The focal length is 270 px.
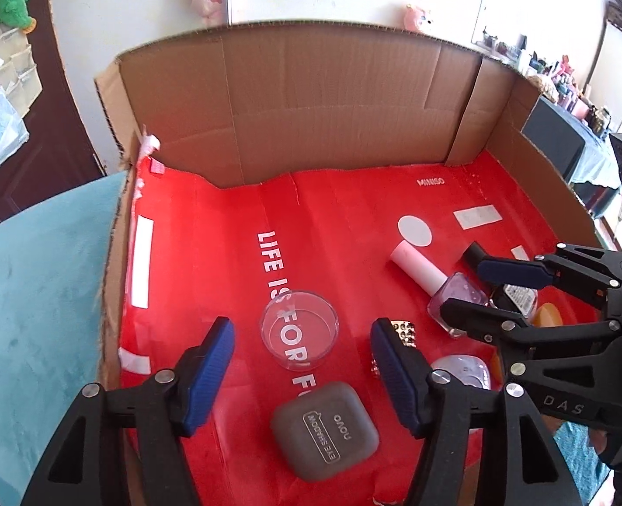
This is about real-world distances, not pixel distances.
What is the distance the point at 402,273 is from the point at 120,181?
0.949ft

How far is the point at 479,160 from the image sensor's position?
265 millimetres

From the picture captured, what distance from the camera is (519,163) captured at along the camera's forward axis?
8.54 inches

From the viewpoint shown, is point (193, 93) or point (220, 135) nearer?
point (193, 93)

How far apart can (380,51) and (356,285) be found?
6.56 inches

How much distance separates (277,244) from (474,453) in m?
0.20

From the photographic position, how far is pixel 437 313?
158 mm

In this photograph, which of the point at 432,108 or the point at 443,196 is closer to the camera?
the point at 432,108

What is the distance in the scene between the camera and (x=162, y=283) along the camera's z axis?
13.7 cm

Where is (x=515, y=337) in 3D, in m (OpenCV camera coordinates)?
(0.096, 0.039, 0.095)

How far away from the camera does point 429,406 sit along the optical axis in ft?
0.22

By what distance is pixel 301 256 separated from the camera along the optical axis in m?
0.18

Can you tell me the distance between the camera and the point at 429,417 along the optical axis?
62 millimetres

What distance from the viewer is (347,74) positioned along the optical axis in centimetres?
16.0

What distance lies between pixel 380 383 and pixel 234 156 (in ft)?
0.62

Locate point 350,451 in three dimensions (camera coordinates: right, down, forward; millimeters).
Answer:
(21, 98, 106)

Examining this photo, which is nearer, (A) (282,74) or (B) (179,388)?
(B) (179,388)
